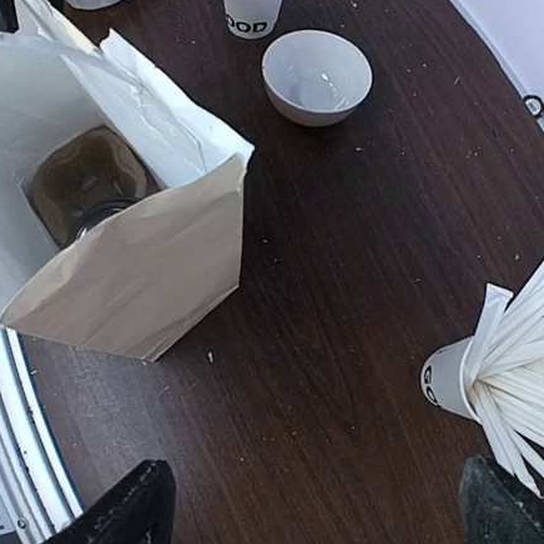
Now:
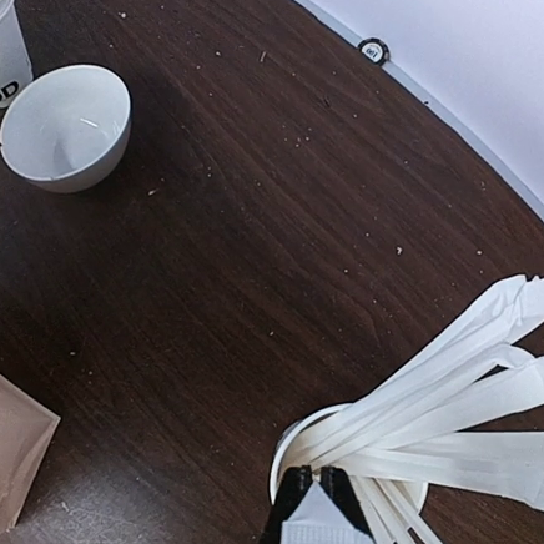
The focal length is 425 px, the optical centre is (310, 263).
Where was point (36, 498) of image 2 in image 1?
[185, 343]
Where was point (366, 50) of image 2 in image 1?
[528, 103]
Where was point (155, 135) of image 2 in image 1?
[369, 108]
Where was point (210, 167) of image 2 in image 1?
[404, 148]
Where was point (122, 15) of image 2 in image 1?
[354, 5]
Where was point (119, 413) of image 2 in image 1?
[288, 297]
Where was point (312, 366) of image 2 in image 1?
[438, 313]
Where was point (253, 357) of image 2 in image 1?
[401, 291]
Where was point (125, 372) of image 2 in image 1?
[304, 268]
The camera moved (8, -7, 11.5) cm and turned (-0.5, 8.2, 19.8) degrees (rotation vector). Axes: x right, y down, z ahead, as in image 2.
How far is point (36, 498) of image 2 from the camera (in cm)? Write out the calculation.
In image 1: (185, 343)
Lens distortion: too large to triangulate
Depth by eye ≈ 25.1 cm
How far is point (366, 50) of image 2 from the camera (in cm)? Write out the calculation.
In image 1: (528, 103)
Lens distortion: too large to triangulate
Depth by eye ≈ 46.7 cm
